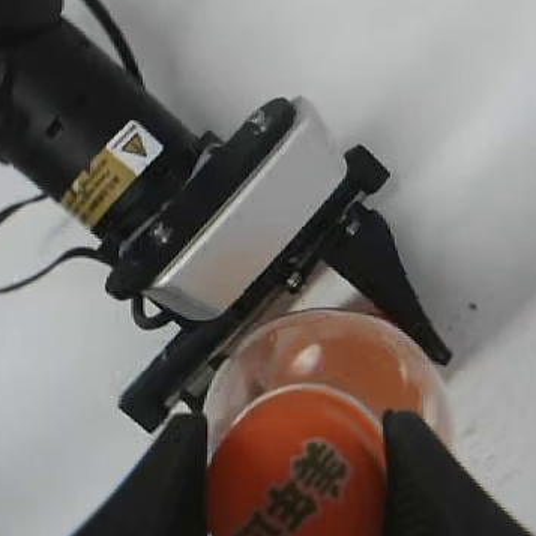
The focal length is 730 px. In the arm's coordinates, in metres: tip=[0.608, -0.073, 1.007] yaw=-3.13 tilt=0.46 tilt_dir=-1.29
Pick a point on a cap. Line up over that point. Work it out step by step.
Cap: pixel (298, 490)
Going straight down, the gripper lands at: (297, 473)
Offset right in the picture ≈ 0.001 m
Offset up in the picture ≈ -0.001 m
Picture right, in the arm's axes = (cos(yaw), sin(yaw)) = (cos(-3.13), sin(-3.13)) = (-1.000, -0.012)
Picture up, in the arm's axes = (-sin(yaw), cos(yaw)) = (0.012, -1.000)
Move = offset right × picture right + offset up × picture up = 0.001 × (-1.000, -0.012) + (-0.001) × (0.012, -1.000) = (-0.001, 0.001) m
Target = tip + move = (0.608, -0.073) + (-0.001, 0.001) = (0.607, -0.072) m
Distance to move = √((-0.001)² + 0.001²) = 0.001 m
Lined up before the move (within 0.02 m)? 0.001 < 0.02, so yes
